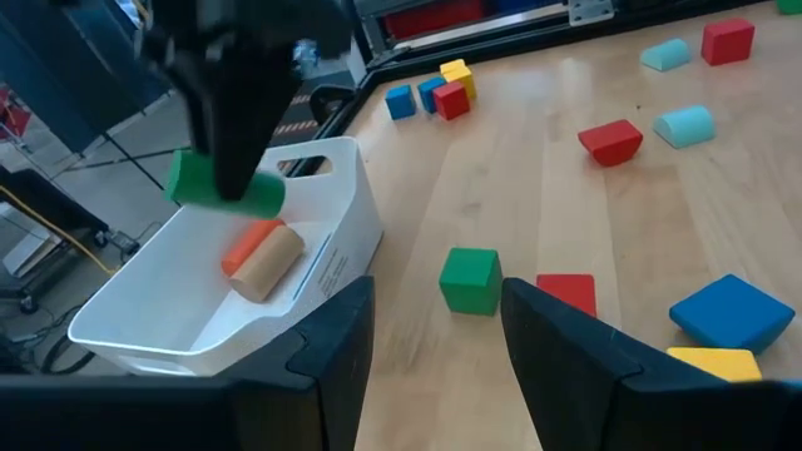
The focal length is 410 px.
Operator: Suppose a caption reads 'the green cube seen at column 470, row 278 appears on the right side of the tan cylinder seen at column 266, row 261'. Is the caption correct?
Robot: yes
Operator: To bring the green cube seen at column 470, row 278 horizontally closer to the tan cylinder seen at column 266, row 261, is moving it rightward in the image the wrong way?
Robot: yes
